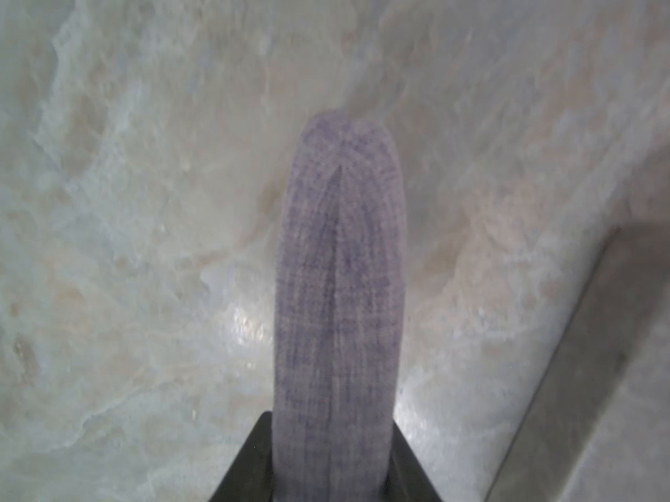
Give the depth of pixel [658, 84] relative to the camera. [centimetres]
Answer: 10.0
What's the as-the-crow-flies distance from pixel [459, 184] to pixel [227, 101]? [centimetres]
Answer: 9.4
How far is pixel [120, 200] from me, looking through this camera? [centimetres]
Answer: 11.9
